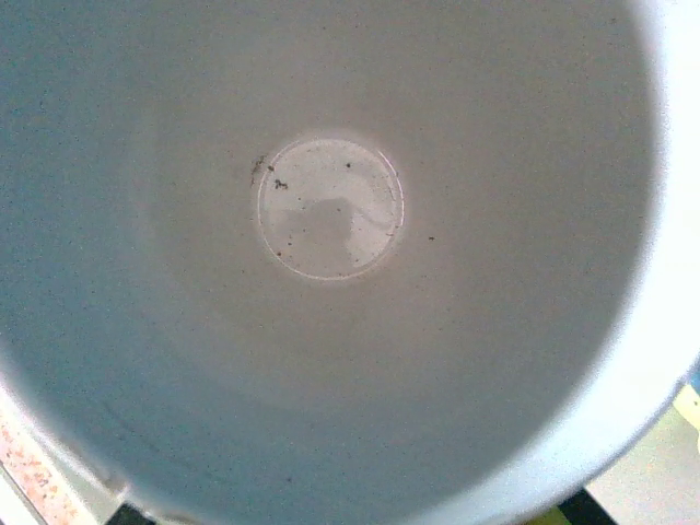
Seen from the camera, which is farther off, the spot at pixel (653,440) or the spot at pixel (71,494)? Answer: The spot at pixel (653,440) is the more distant one.
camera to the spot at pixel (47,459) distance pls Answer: 14.2 centimetres or so.
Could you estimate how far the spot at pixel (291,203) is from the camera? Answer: Its depth is about 14.8 centimetres.
